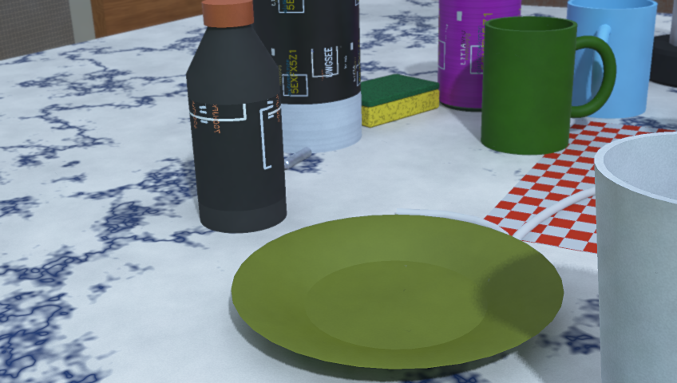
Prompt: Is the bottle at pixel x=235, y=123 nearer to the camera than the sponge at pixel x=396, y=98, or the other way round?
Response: Going with the bottle.

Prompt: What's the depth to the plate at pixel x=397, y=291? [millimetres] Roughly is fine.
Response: 426mm from the camera.

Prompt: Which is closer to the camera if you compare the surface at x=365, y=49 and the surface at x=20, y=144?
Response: The surface at x=20, y=144, I think.

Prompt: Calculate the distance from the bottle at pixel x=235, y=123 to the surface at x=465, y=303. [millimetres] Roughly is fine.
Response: Around 174mm.

